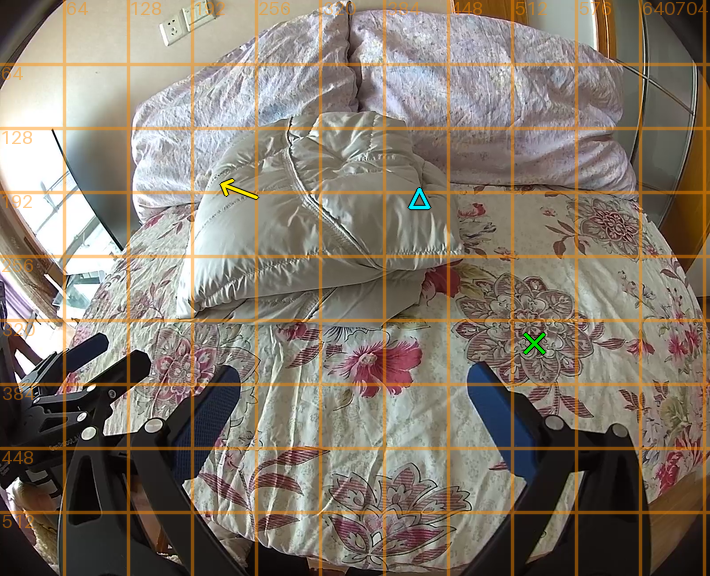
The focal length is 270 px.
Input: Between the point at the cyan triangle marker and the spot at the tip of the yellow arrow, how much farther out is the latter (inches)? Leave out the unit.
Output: 2.5
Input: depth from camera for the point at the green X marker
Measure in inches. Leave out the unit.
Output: 8.5
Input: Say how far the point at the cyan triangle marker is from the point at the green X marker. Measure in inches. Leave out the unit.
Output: 6.9
